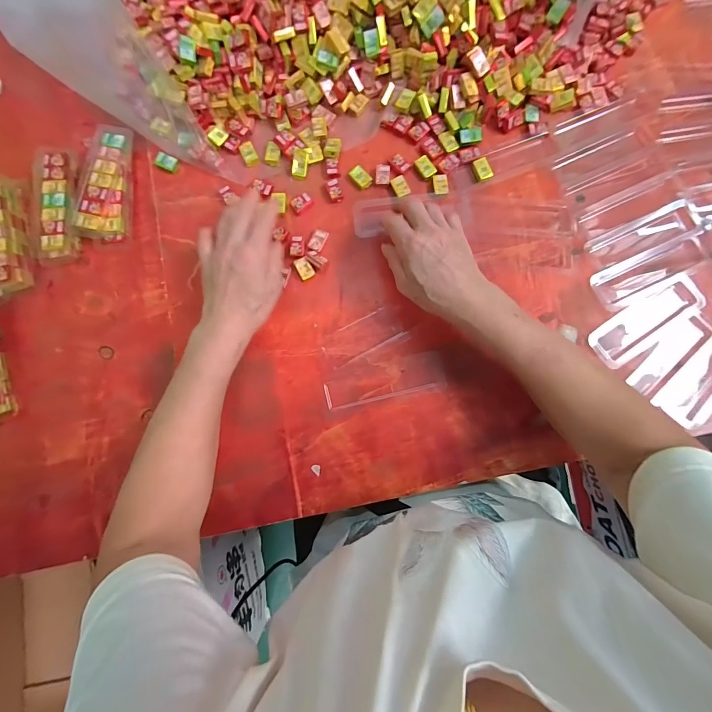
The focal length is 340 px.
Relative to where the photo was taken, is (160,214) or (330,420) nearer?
(330,420)

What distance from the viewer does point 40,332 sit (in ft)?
1.308

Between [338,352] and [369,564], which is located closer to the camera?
[369,564]

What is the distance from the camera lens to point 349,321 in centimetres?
39.4

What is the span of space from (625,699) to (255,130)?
576 millimetres

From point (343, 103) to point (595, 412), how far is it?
0.438 meters

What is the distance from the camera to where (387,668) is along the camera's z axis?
0.592 feet

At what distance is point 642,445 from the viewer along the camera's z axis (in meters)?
0.268

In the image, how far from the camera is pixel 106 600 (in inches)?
9.09

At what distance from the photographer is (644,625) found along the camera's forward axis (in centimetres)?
18.2

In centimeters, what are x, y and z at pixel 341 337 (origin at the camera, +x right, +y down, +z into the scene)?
(-1.6, -2.1, 39.1)

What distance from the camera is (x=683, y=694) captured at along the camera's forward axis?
15.3cm

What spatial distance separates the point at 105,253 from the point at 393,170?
0.360m

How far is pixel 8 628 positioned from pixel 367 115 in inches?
43.92

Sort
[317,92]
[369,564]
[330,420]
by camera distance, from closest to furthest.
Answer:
[369,564], [330,420], [317,92]

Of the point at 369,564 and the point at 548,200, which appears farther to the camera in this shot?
the point at 548,200

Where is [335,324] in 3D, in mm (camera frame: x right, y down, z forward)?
(-23, -36, 394)

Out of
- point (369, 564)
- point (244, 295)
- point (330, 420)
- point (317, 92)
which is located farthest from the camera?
point (317, 92)

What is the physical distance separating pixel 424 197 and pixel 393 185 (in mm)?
40

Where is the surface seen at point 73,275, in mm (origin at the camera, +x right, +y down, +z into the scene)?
(-335, -95, 402)

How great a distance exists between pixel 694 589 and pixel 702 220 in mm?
416

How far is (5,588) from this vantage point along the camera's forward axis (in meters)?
0.669

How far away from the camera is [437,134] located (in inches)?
16.41
